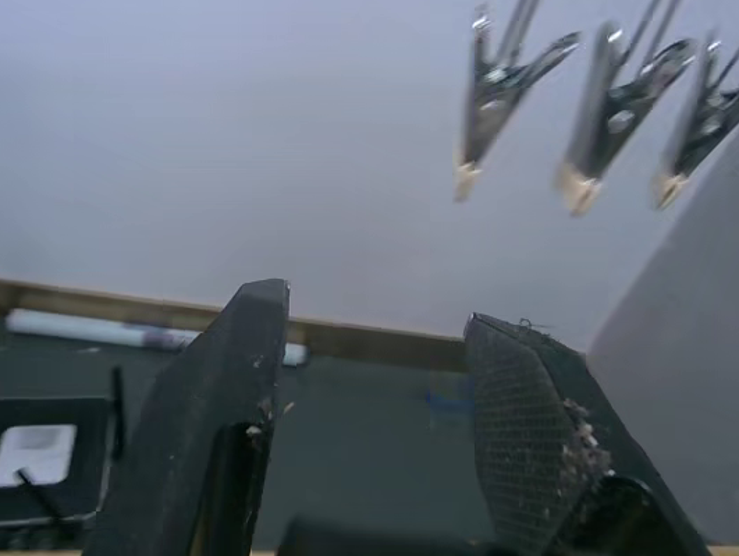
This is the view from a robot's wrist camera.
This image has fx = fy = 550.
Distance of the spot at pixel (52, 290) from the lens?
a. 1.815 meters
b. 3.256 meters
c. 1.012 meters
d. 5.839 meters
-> c
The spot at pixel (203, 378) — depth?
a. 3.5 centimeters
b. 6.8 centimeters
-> b
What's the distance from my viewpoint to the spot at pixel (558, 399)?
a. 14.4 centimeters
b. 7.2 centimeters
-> b
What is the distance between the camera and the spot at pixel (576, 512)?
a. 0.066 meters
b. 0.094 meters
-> a
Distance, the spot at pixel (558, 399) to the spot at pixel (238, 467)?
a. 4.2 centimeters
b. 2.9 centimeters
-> a
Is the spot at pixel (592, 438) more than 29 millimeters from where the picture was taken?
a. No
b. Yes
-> b
